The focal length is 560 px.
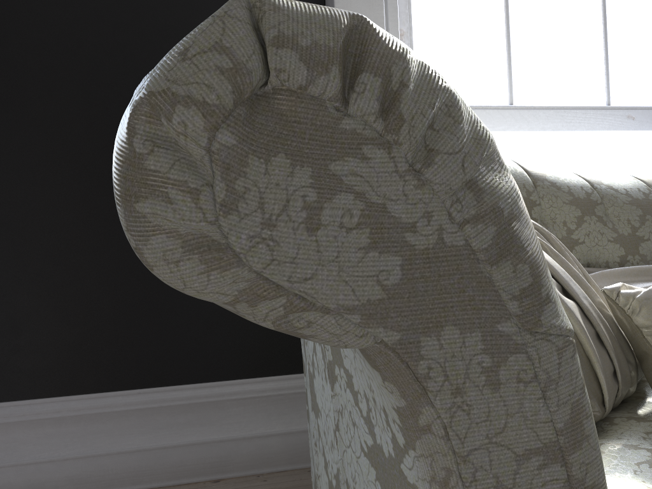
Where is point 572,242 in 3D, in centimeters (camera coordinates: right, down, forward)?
(63, -3, 145)

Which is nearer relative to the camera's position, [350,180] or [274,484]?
[350,180]

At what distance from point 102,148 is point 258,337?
836mm

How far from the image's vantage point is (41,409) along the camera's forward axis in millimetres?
1844

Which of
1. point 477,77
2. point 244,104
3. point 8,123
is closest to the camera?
point 244,104

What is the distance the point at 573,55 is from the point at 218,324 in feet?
5.66

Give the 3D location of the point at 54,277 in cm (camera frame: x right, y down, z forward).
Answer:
(-90, 7, 187)

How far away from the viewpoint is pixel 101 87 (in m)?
1.90

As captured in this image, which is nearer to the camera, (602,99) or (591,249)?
(591,249)

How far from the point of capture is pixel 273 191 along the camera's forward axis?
0.36 metres

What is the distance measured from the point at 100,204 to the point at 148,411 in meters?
0.72

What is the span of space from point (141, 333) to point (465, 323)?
1720mm

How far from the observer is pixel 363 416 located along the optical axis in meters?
0.53

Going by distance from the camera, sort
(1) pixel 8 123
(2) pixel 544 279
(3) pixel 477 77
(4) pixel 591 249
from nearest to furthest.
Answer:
1. (2) pixel 544 279
2. (4) pixel 591 249
3. (1) pixel 8 123
4. (3) pixel 477 77

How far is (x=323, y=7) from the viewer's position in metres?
0.38

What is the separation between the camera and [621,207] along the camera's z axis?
154 cm

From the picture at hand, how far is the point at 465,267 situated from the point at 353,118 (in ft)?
0.41

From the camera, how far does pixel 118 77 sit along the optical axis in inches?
75.2

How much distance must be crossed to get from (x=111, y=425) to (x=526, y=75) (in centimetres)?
199

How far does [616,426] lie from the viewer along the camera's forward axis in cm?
93

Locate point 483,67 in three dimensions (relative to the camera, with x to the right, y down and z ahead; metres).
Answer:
(0.60, -0.72, 2.16)

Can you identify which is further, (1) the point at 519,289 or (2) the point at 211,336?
(2) the point at 211,336

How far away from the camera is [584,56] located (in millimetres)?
2247
